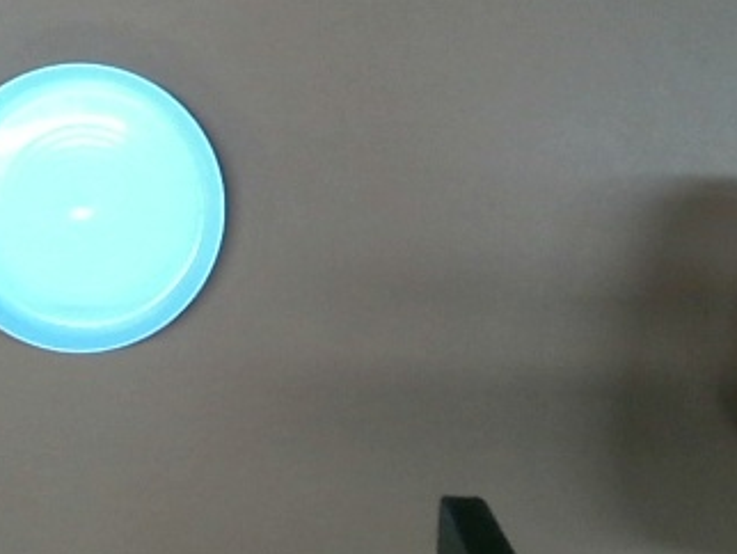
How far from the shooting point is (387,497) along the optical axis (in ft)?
2.027

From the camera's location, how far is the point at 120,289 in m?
0.567

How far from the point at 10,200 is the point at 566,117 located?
1.224ft

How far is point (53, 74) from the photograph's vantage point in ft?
1.764

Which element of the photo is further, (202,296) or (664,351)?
(664,351)

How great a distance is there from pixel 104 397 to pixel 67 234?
11.1 centimetres

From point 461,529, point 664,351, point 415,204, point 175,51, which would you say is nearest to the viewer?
point 461,529

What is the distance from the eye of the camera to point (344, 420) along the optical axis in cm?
60.7

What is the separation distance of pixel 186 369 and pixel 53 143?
0.173 m

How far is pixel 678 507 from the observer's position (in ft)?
2.143

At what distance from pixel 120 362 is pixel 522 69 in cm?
33.2

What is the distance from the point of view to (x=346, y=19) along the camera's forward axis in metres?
0.581

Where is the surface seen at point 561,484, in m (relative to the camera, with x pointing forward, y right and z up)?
(0.638, 0.127, -0.139)

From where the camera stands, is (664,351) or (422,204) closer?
(422,204)

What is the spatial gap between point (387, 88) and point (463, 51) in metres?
0.056

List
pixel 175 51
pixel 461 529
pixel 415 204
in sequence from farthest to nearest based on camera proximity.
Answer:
pixel 415 204
pixel 175 51
pixel 461 529

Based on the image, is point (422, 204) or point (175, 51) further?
point (422, 204)

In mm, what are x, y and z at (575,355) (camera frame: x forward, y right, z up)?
(631, 136, -52)

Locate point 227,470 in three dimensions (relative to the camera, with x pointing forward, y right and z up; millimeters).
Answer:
(597, -95, -129)

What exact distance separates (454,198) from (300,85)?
4.99 inches

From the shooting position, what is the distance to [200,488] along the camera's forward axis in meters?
0.595

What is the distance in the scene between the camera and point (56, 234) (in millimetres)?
557

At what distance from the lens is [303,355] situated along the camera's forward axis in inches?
23.55
